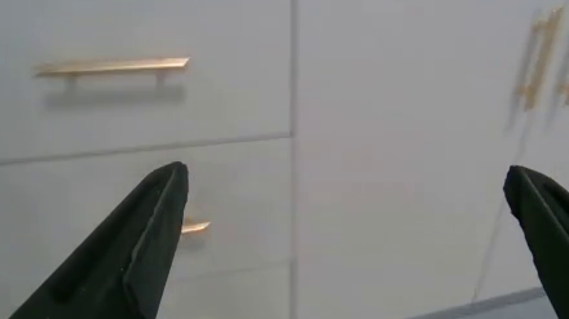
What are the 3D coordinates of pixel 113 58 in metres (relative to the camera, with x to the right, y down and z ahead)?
(-0.198, -0.117, 0.517)

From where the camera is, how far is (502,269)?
3.108ft

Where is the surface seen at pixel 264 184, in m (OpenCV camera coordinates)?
(-0.029, 0.038, 0.658)

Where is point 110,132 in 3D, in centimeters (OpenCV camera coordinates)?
(-21.8, -3.4, 55.7)

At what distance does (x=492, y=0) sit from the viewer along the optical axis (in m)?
0.588

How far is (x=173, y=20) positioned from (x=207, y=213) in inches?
11.16

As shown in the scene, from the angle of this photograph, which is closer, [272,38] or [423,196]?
[272,38]

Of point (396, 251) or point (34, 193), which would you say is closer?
point (34, 193)

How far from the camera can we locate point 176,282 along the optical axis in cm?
70.3

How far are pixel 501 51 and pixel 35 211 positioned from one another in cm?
70.4

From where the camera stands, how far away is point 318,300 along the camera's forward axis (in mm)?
834

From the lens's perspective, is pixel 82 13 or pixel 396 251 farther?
pixel 396 251

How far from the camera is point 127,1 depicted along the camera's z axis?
0.491 metres

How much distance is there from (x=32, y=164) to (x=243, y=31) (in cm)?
31.0

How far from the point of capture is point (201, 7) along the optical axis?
0.513 meters

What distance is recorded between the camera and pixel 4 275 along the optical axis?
0.615 m

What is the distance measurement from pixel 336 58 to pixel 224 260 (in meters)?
0.374

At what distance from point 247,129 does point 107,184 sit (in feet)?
0.661

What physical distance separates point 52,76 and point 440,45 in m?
0.506

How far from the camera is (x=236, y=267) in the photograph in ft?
2.380

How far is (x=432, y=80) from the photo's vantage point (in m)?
0.635
